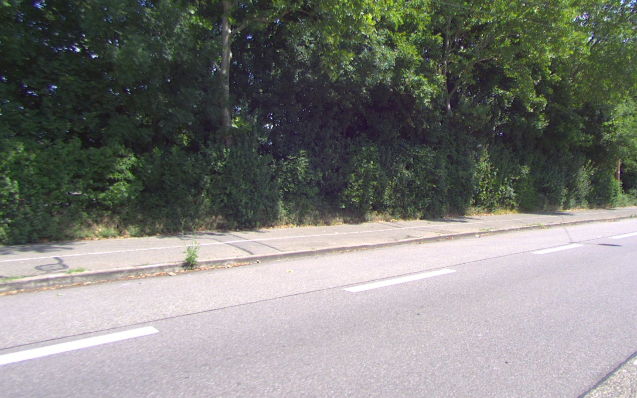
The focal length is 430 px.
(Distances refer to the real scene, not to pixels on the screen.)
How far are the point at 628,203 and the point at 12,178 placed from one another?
41.3 m

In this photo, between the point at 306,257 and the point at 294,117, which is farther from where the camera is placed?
the point at 294,117

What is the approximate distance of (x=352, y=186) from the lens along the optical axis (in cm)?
1588

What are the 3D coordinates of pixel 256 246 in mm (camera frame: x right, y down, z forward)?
(-1433, 1054, 10130)

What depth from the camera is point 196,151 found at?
14944 millimetres

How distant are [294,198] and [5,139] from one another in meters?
7.81

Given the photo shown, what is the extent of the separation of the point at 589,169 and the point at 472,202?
47.6 feet

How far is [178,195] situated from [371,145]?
26.1 ft

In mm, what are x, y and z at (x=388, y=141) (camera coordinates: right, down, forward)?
(2914, -2297, 17670)

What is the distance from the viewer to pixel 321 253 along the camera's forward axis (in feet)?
33.5

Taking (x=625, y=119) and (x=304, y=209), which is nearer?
(x=304, y=209)

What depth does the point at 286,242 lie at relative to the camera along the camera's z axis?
35.5 ft

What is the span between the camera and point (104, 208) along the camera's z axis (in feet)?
37.1

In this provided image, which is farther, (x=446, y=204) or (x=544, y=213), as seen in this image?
(x=544, y=213)

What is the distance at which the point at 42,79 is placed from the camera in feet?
33.9

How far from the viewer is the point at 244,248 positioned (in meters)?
9.77

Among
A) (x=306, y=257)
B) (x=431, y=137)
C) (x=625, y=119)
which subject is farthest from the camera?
(x=625, y=119)

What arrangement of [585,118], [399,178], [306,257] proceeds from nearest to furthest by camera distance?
[306,257] < [399,178] < [585,118]

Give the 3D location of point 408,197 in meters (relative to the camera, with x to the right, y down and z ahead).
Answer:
(3.77, -0.06, 17.88)

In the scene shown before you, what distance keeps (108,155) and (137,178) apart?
33.7 inches

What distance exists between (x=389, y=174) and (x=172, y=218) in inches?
345

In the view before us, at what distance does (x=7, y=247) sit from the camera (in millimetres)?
9197

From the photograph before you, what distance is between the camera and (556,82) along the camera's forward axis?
26142 mm
